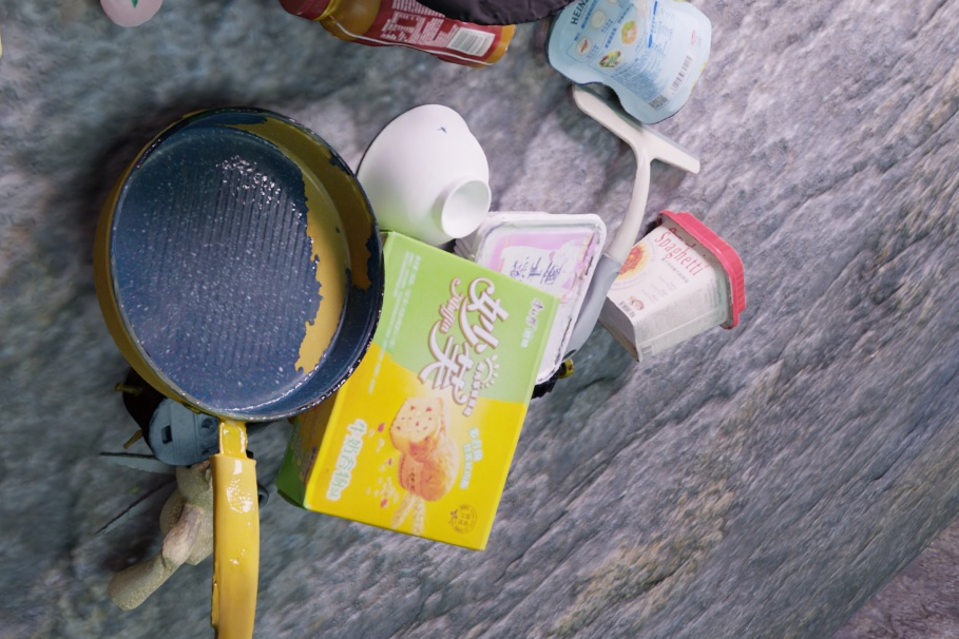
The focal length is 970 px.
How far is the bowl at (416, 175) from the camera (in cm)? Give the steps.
Edge pixels: (436, 104), (436, 247)
Actual size ≈ 11.0 cm
Size in pixels = 247 − 104 = 143 px
Distance = focal length × actual size / size in pixels = 970 × 11.0 / 143 = 74.6 cm
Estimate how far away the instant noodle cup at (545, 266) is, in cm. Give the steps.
Edge pixels: (536, 211), (536, 384)
Actual size ≈ 15.3 cm
Size in pixels = 384 − 211 = 173 px
Distance = focal length × actual size / size in pixels = 970 × 15.3 / 173 = 85.8 cm
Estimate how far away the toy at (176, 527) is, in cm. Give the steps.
Edge pixels: (210, 461), (122, 610)
Actual size ≈ 13.4 cm
Size in pixels = √((210 − 122)² + (610 − 461)²) = 173 px
Distance = focal length × actual size / size in pixels = 970 × 13.4 / 173 = 75.1 cm
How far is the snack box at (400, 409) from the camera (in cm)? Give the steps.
Edge pixels: (465, 258), (375, 527)
Actual size ≈ 21.4 cm
Size in pixels = √((465 − 375)² + (527 − 258)²) = 284 px
Distance = focal length × actual size / size in pixels = 970 × 21.4 / 284 = 73.1 cm
